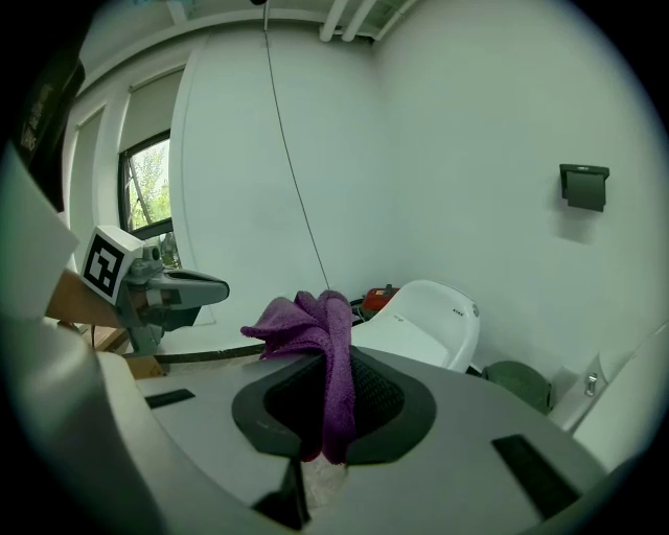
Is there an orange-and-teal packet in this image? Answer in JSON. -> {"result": false}
